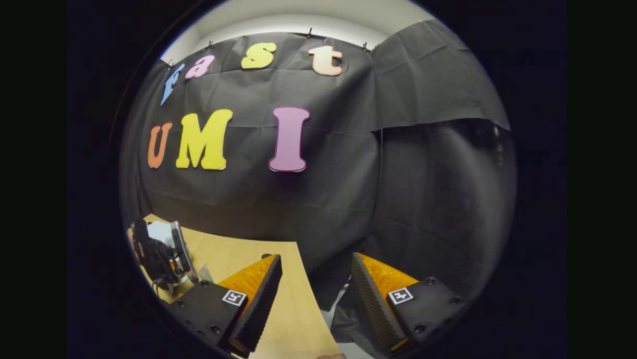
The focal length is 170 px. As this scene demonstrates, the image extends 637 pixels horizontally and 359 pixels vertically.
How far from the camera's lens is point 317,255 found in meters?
0.809

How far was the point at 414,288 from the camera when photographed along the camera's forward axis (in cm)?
6.6

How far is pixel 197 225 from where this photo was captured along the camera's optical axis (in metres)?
0.699

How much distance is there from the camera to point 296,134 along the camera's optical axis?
2.429 feet

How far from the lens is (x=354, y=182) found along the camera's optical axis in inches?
32.12

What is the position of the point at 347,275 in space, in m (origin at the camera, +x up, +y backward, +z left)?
(-0.630, -0.851, -0.176)

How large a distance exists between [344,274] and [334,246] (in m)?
0.249

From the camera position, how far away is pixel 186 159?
655 millimetres

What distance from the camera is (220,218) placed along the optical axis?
0.734 m

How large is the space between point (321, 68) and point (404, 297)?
1.003 meters

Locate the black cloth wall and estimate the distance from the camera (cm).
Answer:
(322, 210), 79.9 cm

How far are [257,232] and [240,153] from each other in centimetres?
43.6

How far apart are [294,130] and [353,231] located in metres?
0.627

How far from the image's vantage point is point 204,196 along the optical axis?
707mm

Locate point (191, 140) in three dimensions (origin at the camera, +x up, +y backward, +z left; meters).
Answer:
(0.239, -0.651, 0.620)
